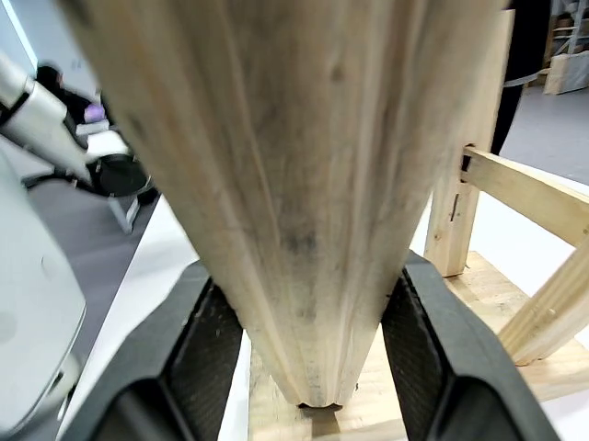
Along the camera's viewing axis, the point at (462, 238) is 24.7cm out.
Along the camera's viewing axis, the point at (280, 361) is 9.4cm out.
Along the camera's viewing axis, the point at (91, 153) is 36.8cm out.
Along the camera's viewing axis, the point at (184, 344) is 5.7cm out.
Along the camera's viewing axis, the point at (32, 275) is 22.4cm out.
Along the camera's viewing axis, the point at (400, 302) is 6.8cm out.
